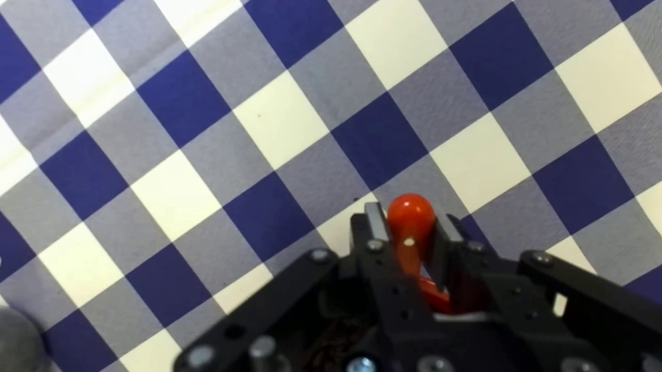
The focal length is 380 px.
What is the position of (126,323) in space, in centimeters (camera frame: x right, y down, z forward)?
(-13.4, 9.1, 25.1)

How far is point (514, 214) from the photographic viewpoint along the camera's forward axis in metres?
0.221

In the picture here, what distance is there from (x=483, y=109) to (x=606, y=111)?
6.6 cm

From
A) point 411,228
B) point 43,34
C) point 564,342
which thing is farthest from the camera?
point 43,34

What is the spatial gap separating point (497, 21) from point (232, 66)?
15.0 cm

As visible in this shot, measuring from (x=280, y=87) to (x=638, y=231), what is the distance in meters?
0.222

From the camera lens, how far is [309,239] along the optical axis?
23.3 cm

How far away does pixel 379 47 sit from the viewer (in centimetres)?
21.3

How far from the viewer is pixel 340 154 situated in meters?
0.223

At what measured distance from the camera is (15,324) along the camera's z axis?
0.795 ft

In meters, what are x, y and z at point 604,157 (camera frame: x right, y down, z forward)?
(0.154, -0.016, 0.213)

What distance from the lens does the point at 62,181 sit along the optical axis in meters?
0.239

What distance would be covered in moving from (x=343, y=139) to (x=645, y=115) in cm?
16.6

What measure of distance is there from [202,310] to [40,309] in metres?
0.112

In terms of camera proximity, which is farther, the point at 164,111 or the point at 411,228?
the point at 164,111

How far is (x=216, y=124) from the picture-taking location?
0.226 metres

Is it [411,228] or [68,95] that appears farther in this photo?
[68,95]

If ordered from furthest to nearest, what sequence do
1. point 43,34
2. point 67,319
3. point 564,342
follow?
point 67,319 → point 43,34 → point 564,342

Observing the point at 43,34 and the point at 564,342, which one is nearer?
the point at 564,342

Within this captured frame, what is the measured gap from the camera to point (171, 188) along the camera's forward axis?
23.4 cm

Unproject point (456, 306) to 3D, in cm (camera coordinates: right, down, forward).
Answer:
(4.3, 4.1, 12.8)

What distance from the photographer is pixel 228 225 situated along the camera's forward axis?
23.5 cm

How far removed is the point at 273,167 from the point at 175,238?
0.078 m
